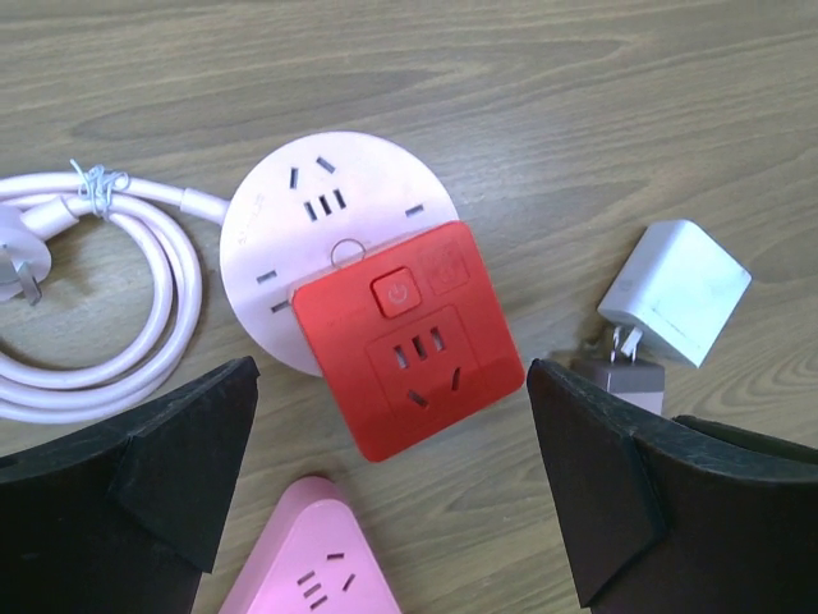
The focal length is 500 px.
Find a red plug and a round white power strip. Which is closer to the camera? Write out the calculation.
Red plug: at (407, 333), depth ~ 15.1 cm
Round white power strip: at (334, 197), depth ~ 20.0 cm
Comparison: 15.1 < 20.0
Closer to the camera: red plug
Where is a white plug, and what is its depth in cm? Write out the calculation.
Pixel: (678, 291)
Endpoints: (643, 346), (710, 237)
Apparent size = sqrt((710 - 643)**2 + (346 - 237)**2) = 128 px
Physical size ~ 6.2 cm
Distance from the camera = focal length * physical size / apparent size = 500 * 6.2 / 128 = 24.2 cm
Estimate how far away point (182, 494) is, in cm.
10.4
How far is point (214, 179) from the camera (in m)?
0.214
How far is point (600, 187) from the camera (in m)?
0.262
